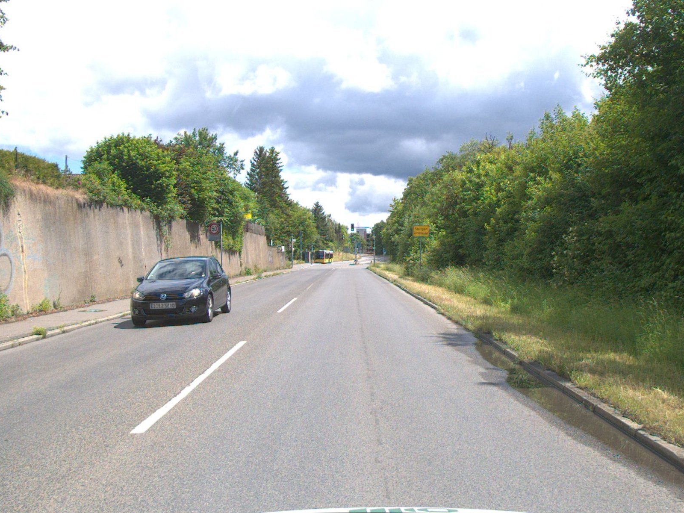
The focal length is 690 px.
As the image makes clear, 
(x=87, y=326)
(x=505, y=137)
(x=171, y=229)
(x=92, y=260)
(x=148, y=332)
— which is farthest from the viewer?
(x=505, y=137)

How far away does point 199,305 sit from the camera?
16248 mm

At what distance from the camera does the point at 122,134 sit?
100 ft

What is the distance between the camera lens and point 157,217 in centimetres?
3128

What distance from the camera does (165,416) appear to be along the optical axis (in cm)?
653

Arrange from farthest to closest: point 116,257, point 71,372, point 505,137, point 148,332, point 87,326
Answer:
point 505,137 > point 116,257 > point 87,326 > point 148,332 > point 71,372

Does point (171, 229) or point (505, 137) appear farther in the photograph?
point (505, 137)

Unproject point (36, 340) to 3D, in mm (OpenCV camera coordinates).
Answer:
(-5869, 1529, 13510)

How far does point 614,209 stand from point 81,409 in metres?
15.1

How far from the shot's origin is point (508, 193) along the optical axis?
104ft

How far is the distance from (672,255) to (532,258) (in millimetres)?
9092

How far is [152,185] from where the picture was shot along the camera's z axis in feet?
102

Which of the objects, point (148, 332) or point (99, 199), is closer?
point (148, 332)

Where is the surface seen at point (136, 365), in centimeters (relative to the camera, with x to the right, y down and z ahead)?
(-289, 146, 985)

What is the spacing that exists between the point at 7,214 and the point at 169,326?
571 cm

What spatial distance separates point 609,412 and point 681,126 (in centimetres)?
792

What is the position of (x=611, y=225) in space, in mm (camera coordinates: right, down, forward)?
(6164, -682, 15550)

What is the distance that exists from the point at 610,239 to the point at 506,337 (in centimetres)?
784

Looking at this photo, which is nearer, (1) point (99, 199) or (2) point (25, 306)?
(2) point (25, 306)

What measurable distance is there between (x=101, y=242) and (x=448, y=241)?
853 inches

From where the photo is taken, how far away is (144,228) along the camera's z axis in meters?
29.1

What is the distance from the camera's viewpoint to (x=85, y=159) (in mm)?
31119

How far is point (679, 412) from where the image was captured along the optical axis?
239 inches
